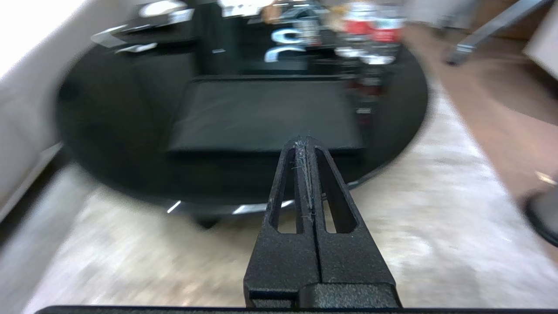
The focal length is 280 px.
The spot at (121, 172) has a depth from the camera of 48.9 cm.
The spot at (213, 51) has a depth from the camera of 79.8 cm.
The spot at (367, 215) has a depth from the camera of 92.1 cm.
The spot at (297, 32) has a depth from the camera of 87.6 cm.
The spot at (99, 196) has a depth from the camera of 97.8 cm.
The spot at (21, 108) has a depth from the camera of 84.9 cm.
